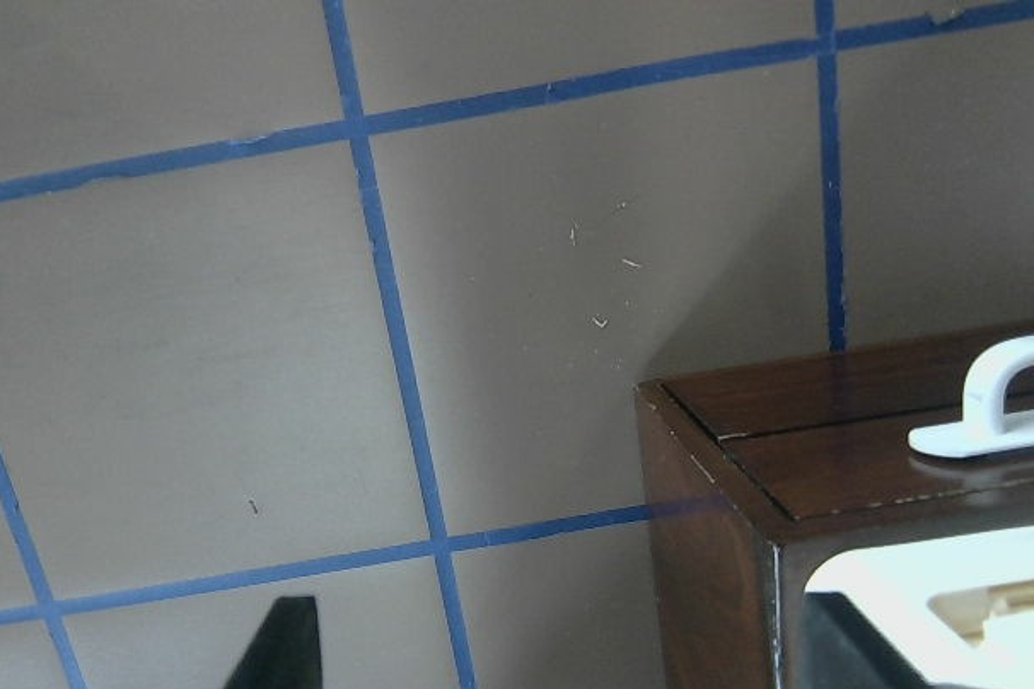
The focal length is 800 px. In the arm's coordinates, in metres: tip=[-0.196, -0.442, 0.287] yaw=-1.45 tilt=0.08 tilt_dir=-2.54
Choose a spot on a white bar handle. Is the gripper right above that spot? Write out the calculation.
White bar handle: at (987, 430)
Spot straight below the gripper: (514, 335)
Gap right in the picture ≈ 0.158 m
Gap up in the picture ≈ -0.005 m
Picture right, in the arm's axes = (cos(yaw), sin(yaw)) = (cos(-1.45), sin(-1.45)) = (0.121, -0.993)
Picture up, in the arm's axes = (-sin(yaw), cos(yaw)) = (0.993, 0.121)
Move = gap right × picture right + gap up × picture up = 0.158 × (0.121, -0.993) + (-0.005) × (0.993, 0.121) = (0.014, -0.157) m
New position = tip + move = (-0.196, -0.442) + (0.014, -0.157) = (-0.182, -0.599) m
Length of the move = √(0.014² + (-0.157)²) = 0.158 m
Lined up (within 0.02 m)? 0.158 ≥ 0.02, so no
